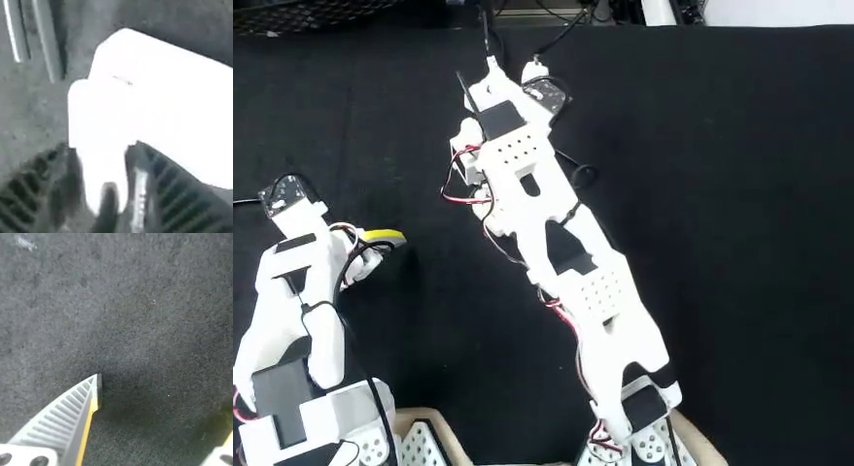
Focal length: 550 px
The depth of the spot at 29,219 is 107 mm.
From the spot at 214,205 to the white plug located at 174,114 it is 38 mm.
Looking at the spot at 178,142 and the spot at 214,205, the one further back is the spot at 178,142.
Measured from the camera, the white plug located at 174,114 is 142 mm away.
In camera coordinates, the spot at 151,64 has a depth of 141 mm.
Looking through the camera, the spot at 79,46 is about 160 mm away.
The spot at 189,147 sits 144 mm from the camera.
